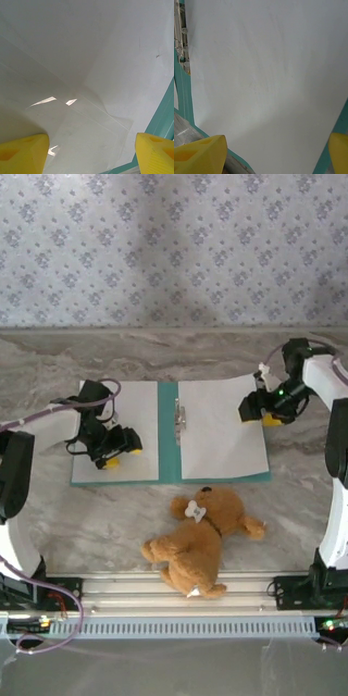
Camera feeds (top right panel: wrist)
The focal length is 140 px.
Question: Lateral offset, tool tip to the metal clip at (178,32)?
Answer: 13.9cm to the left

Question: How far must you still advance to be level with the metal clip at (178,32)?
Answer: 14.4cm

